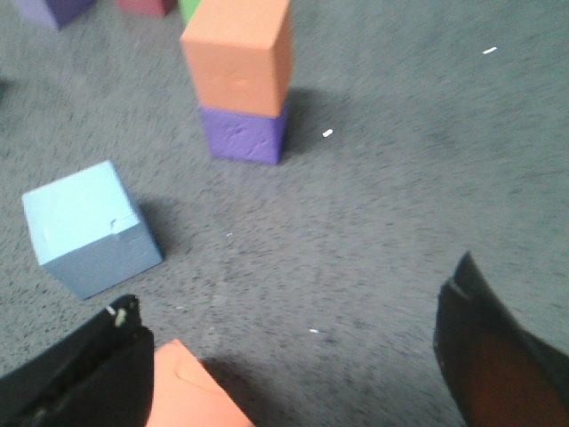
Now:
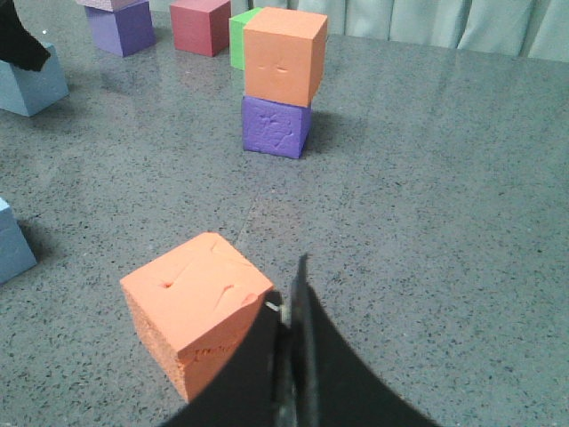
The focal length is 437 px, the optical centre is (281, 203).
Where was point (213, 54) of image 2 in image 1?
[164, 13]
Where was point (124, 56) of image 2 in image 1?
[60, 28]
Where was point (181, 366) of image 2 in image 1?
out of view
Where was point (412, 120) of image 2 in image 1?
[407, 89]
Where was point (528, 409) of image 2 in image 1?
out of view
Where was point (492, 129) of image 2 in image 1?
[503, 92]
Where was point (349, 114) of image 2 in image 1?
[334, 88]
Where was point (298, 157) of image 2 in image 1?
[276, 163]
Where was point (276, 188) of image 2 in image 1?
[253, 211]
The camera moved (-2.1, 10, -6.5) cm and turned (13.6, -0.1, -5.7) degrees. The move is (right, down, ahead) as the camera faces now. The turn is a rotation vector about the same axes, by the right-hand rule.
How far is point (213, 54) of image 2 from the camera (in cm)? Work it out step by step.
Match in image 1: (164, 13)
Lens distortion: small
Corrected for the turn = (164, 13) rotated by (-13.6, 0.1, 5.7) degrees = (186, 117)
Parallax in y = 117 − 54 = 63 px
Pixels from centre = 117 − 203 = -86 px
Depth = (focal length × move down − pixels from centre × move ahead) / parallax = (437 × 10 − (-86) × (-6.5)) / 63 = (4370 − 559) / 63 = 3811 / 63 = 60.5 cm
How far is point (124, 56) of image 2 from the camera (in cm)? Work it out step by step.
Match in image 1: (60, 28)
Lens distortion: small
Corrected for the turn = (60, 28) rotated by (-13.6, 0.1, 5.7) degrees = (88, 121)
Parallax in y = 121 − 56 = 65 px
Pixels from centre = 121 − 203 = -82 px
Depth = (focal length × move down − pixels from centre × move ahead) / parallax = (437 × 10 − (-82) × (-6.5)) / 65 = (4370 − 533) / 65 = 3837 / 65 = 59.0 cm
